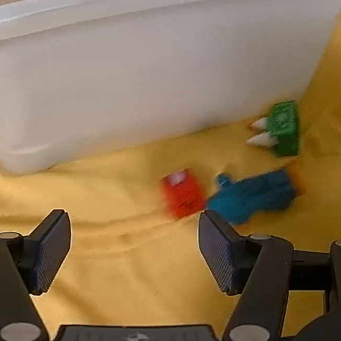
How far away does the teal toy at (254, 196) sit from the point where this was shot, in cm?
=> 22.8 cm
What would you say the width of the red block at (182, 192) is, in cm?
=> 2.5 cm
